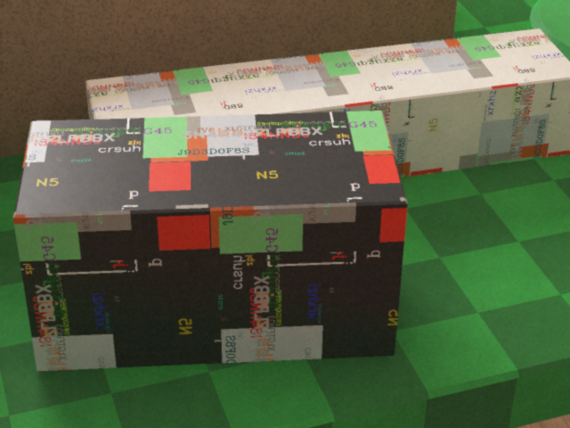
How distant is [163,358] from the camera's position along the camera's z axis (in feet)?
1.374

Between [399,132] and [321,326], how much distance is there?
12.0cm

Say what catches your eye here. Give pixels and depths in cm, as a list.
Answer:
- box (210, 239): 38.9 cm

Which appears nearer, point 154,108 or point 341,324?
point 341,324

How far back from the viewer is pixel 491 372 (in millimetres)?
421

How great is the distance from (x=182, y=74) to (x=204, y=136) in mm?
98

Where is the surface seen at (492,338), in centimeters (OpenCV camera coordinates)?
(7.6, 4.5, 43.5)

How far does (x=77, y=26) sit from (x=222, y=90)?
70mm

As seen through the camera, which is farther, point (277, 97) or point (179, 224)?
point (277, 97)

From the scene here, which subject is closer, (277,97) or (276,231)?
(276,231)

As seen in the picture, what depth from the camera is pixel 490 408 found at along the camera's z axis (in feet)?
1.399

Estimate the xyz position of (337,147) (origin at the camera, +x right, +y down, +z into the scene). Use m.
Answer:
(0.018, -0.023, 0.412)

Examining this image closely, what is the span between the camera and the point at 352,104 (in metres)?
0.489

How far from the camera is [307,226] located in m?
0.389

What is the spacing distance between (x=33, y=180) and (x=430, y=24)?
0.863 ft

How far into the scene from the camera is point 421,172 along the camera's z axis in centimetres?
51.9

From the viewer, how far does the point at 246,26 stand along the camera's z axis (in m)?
0.544

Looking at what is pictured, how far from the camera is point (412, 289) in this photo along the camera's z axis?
1.500 feet
